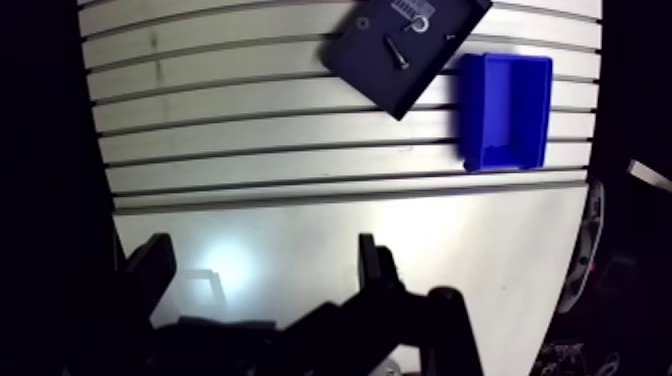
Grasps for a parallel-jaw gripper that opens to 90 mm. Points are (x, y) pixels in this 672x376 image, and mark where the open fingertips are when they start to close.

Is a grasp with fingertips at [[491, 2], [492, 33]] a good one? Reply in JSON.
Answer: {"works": false, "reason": "misses"}

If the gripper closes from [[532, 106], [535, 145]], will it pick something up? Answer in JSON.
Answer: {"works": false, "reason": "too_narrow"}

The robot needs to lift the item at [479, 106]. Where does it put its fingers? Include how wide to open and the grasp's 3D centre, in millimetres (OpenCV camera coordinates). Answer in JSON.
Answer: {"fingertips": [[514, 72], [515, 39]], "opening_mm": 44, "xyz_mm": [242, -188, 438]}

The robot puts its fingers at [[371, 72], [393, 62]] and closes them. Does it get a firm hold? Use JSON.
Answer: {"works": false, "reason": "finger_hits_object"}

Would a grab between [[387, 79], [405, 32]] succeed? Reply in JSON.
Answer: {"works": true}

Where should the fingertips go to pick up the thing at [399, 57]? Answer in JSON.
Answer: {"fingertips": [[383, 56], [407, 47]]}

